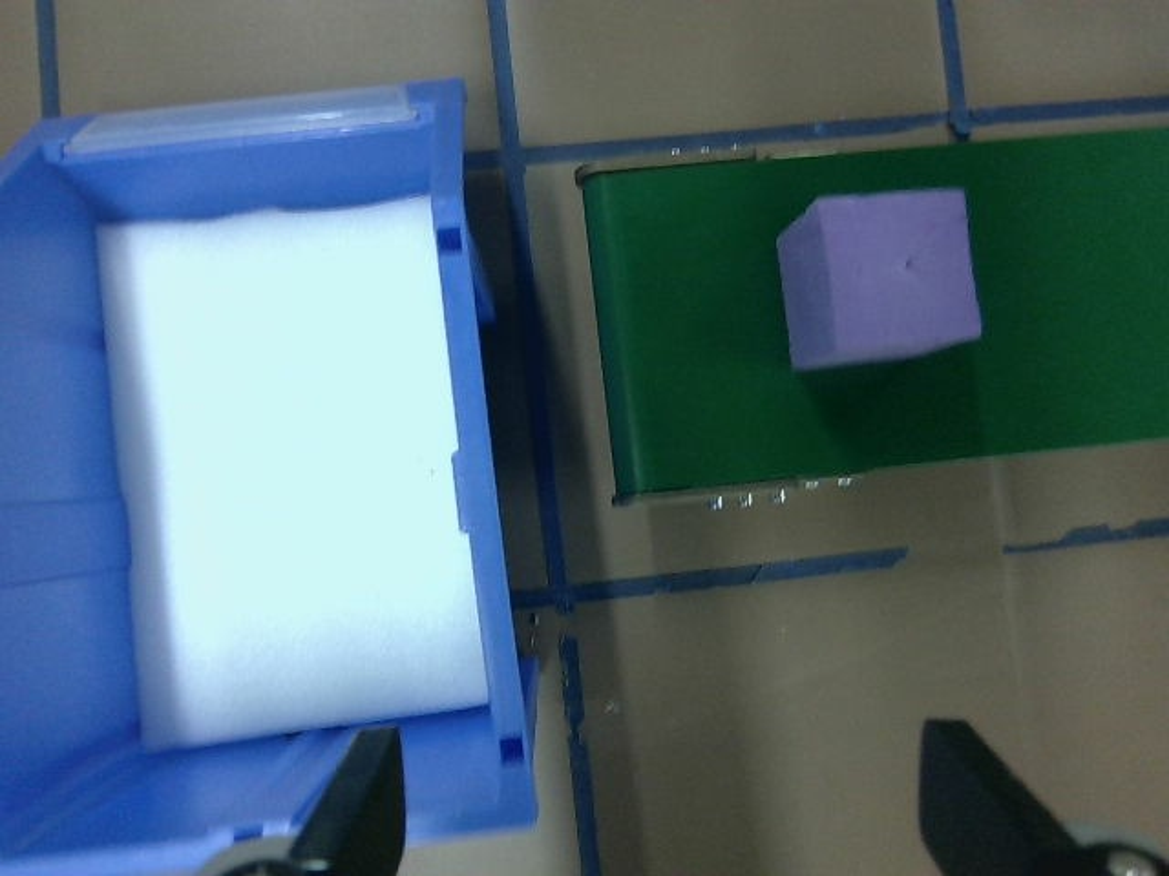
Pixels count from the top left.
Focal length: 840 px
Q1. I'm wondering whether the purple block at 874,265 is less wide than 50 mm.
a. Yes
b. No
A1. b

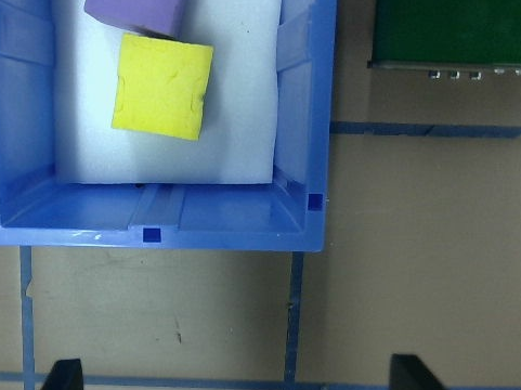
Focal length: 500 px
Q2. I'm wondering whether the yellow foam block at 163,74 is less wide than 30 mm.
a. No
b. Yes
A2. a

